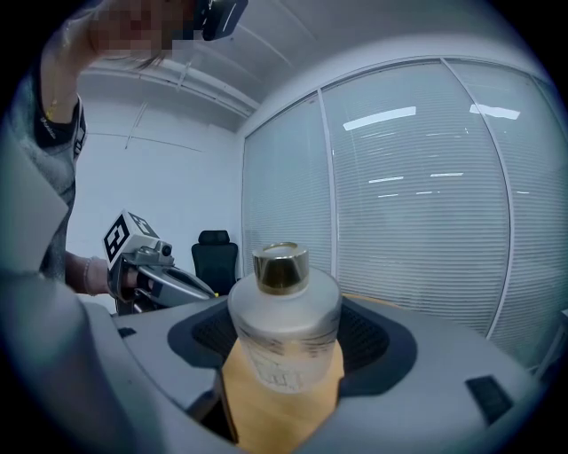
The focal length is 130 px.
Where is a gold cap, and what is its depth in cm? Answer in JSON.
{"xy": [280, 263], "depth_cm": 6.3}
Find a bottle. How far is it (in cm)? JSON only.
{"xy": [285, 309], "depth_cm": 6.1}
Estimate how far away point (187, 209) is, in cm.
130.3
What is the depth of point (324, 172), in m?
0.881
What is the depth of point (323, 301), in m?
0.069
